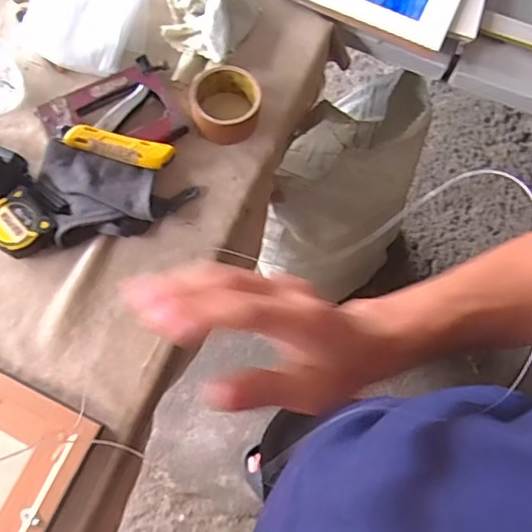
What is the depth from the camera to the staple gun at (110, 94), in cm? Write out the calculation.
Edge pixels: (44, 129), (167, 68)
Real span parallel to the image plane ≈ 17.4 cm
Span in the image = sqrt((167 - 44)^2 + (129 - 68)^2) = 137 px
Focal length ≈ 550 px
Depth = focal length * real span / span in the image = 550 * 17.4 / 137 = 69.9 cm
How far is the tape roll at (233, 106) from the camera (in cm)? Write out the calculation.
Edge pixels: (224, 65), (224, 145)
Real span parallel to the image plane ≈ 10.0 cm
Span in the image = 145 - 65 = 80 px
Depth = focal length * real span / span in the image = 550 * 10.0 / 80 = 68.8 cm
